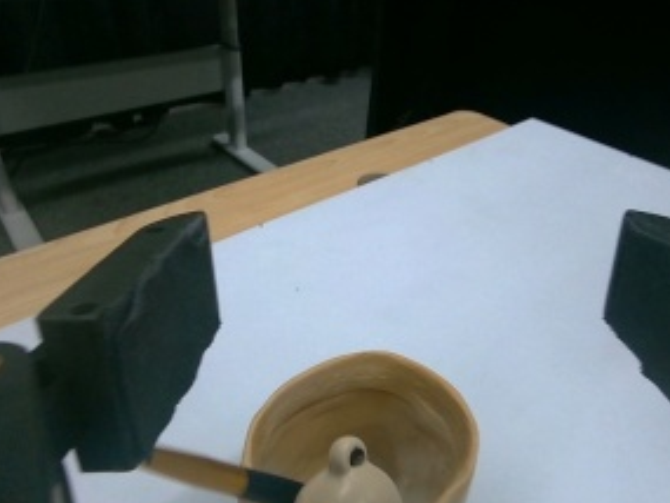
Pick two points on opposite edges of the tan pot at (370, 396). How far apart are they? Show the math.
True span ~ 6.9 cm
Opposite edges: (280, 390), (471, 480)
Apparent span = sqrt((471 - 280)**2 + (480 - 390)**2) = 211 px
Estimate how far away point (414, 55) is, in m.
1.442
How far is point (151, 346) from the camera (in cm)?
7.7
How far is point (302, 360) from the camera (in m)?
0.288
